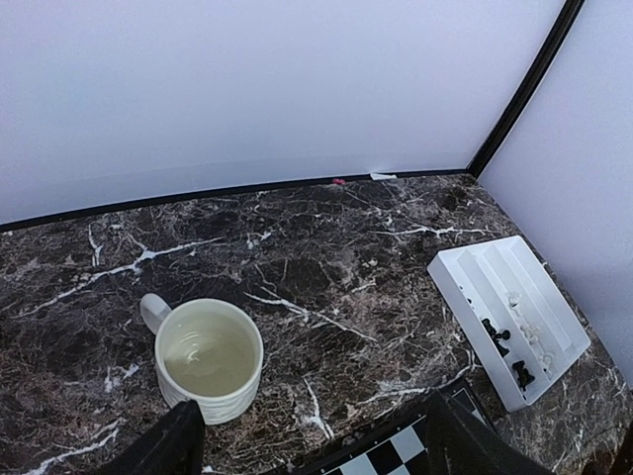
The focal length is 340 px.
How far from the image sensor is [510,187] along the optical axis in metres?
0.763

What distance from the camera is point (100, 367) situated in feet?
0.938

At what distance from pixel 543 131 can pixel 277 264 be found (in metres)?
0.703

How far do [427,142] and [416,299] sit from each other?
374 millimetres

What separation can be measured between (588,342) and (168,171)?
2.498ft

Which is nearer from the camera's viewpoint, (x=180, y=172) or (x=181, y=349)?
(x=181, y=349)

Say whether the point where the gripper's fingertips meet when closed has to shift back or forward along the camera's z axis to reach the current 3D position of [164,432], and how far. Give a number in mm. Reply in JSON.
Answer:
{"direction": "back", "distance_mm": 22}

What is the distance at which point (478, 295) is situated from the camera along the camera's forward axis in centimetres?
49.9

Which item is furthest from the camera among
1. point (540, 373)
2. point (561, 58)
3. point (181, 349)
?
point (561, 58)

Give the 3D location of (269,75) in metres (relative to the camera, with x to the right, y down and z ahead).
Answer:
(-0.051, -0.217, 0.414)

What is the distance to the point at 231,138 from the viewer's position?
46.6 centimetres

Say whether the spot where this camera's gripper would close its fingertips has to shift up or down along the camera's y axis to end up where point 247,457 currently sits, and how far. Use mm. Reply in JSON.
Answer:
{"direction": "down", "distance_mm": 154}

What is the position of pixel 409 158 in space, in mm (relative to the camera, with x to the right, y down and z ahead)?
(218, -172, 693)

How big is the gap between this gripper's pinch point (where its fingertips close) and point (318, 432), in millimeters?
259

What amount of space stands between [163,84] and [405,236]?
42.6 cm

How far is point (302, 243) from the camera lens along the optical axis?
0.473m

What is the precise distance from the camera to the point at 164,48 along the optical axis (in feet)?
1.055

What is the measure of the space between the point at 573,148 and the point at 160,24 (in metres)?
0.821

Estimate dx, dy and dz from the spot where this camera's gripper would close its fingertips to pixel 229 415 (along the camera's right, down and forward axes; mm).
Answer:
(-73, 104, 181)

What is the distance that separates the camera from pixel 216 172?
500mm

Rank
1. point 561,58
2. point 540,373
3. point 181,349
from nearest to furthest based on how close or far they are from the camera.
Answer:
point 181,349 → point 540,373 → point 561,58

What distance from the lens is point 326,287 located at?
0.435 m

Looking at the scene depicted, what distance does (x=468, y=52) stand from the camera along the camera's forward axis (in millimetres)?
516

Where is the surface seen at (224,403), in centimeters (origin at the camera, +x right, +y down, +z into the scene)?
(-6.6, 12.7, 23.8)

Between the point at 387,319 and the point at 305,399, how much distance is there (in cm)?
15.7

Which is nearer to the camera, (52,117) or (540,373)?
(52,117)

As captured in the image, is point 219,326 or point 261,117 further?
point 261,117
